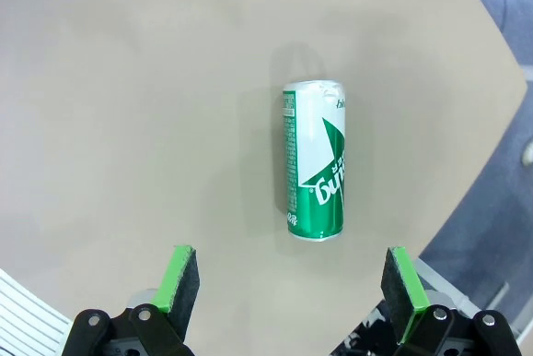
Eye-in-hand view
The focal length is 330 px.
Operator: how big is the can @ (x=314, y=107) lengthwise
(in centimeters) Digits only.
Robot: 13.5
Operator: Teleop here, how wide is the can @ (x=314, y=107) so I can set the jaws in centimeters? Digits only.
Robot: 4.8
